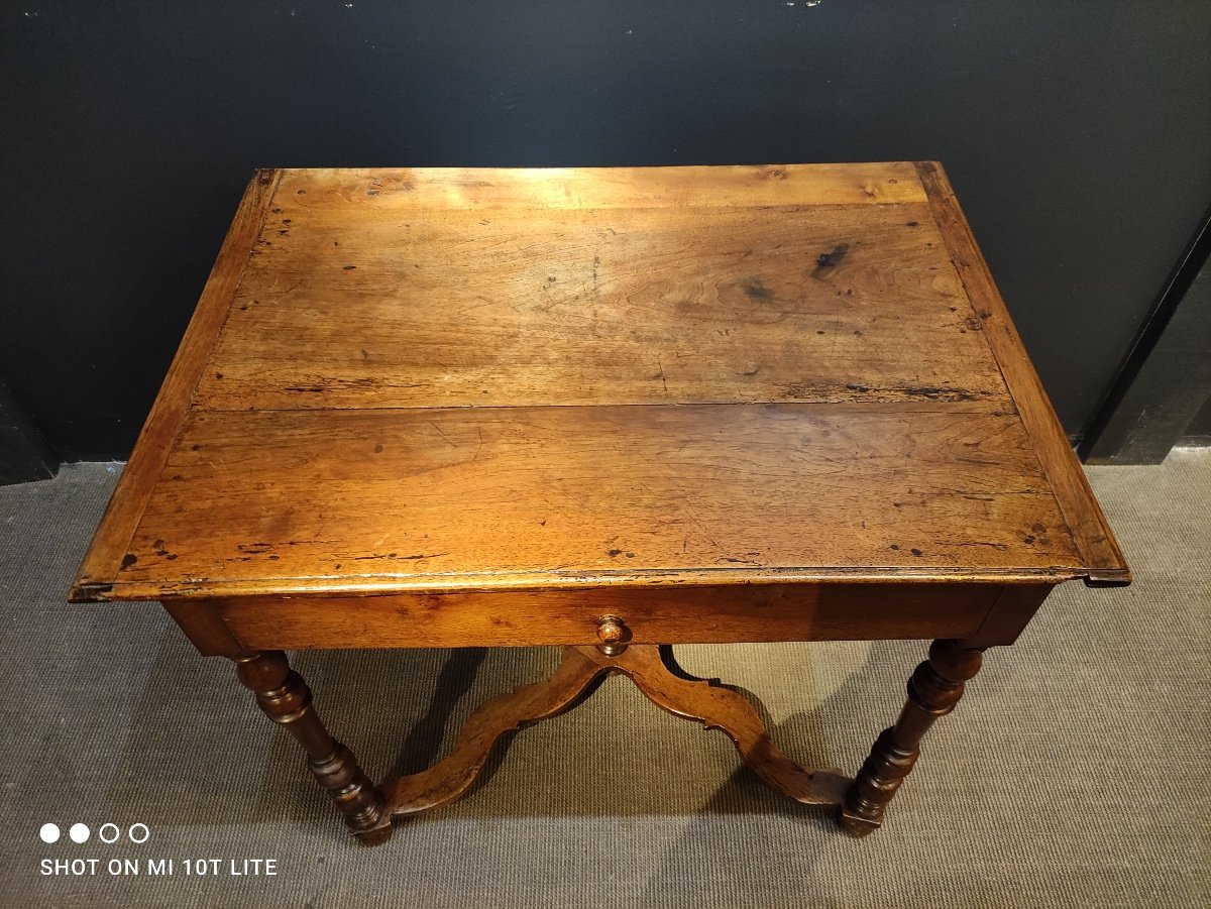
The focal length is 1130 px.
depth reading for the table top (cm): 114.9
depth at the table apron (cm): 107.5
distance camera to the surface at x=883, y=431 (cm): 111.5
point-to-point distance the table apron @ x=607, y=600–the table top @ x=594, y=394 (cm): 21.4
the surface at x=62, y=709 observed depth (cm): 159.7
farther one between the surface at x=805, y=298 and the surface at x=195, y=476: surface at x=805, y=298
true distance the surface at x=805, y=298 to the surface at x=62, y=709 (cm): 118.0
